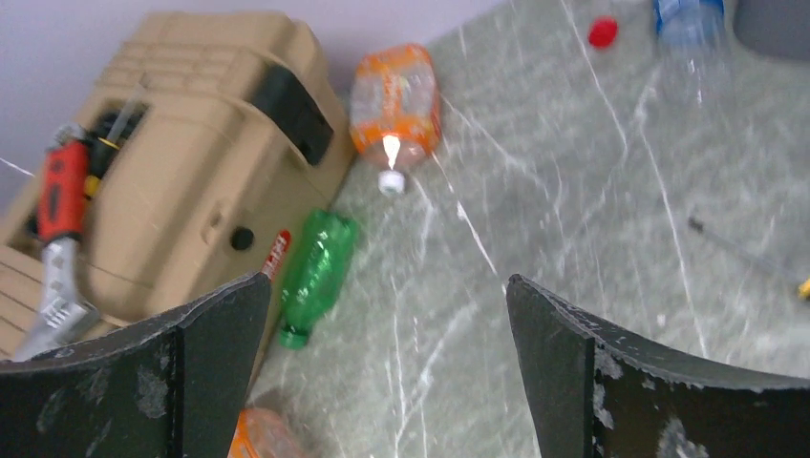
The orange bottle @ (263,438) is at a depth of 16 inches.
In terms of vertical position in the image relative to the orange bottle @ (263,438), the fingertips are further up.
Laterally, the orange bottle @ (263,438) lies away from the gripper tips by 5 inches left.
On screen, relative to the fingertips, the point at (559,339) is lower.
